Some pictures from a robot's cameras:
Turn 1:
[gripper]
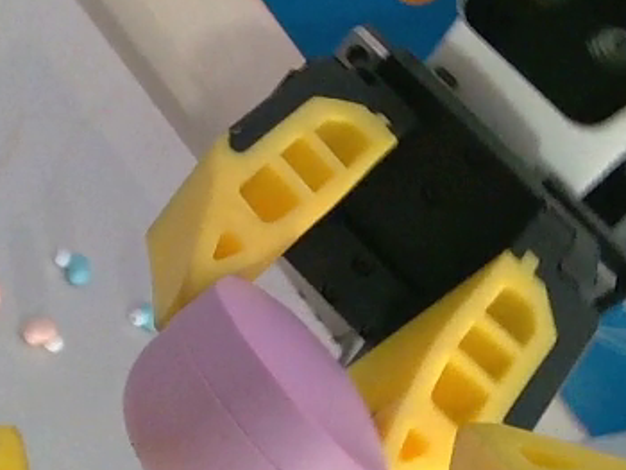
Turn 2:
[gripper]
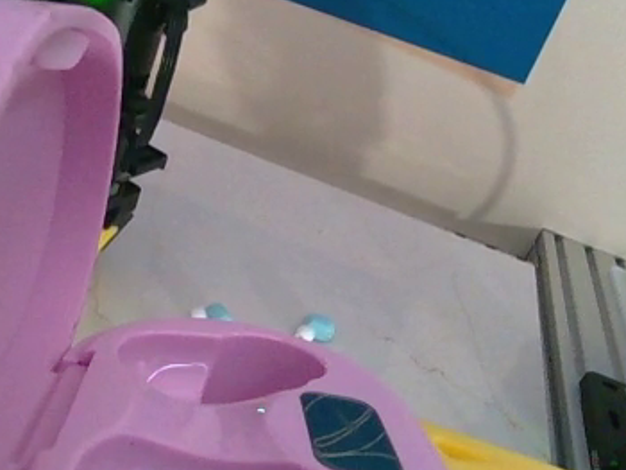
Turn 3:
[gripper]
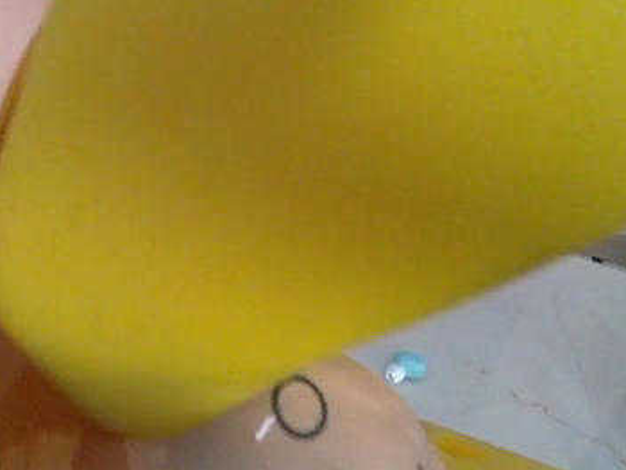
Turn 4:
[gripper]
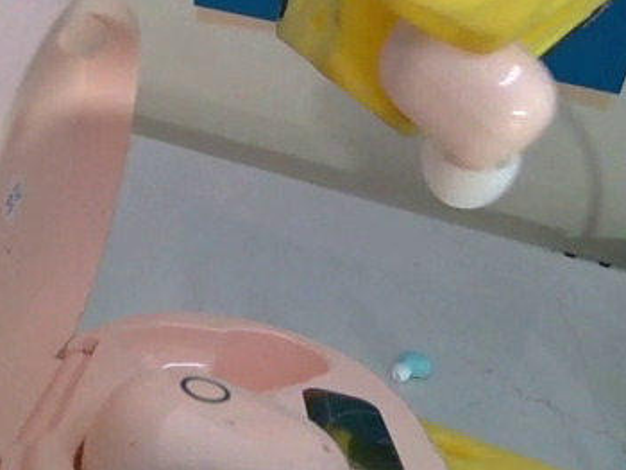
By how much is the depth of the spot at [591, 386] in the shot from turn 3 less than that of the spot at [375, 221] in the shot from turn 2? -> 5.0 inches
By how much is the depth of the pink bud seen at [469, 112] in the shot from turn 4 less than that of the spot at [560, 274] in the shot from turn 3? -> 20.5 inches
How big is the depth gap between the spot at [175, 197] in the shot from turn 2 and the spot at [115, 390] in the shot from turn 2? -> approx. 18.9 inches
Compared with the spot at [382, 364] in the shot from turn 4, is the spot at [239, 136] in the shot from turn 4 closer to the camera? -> no
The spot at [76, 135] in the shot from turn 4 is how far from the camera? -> approx. 3.0 inches
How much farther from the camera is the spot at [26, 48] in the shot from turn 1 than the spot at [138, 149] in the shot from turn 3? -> 20.6 inches
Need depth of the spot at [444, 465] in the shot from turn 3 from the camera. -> approx. 2.8 inches
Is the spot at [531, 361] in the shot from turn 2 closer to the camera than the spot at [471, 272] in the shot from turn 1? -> no
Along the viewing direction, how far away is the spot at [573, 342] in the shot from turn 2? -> approx. 22.3 inches
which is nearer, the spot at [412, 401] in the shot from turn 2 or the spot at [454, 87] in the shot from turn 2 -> the spot at [412, 401] in the shot from turn 2
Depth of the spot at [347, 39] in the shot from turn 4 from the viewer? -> approx. 3.5 inches
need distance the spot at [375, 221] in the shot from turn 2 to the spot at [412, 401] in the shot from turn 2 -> approx. 8.2 inches
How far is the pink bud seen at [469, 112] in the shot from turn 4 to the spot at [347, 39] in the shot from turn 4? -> approx. 0.8 inches
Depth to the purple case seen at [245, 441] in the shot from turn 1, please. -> approx. 3.6 inches
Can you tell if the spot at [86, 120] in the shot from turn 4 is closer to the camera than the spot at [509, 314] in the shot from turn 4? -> yes
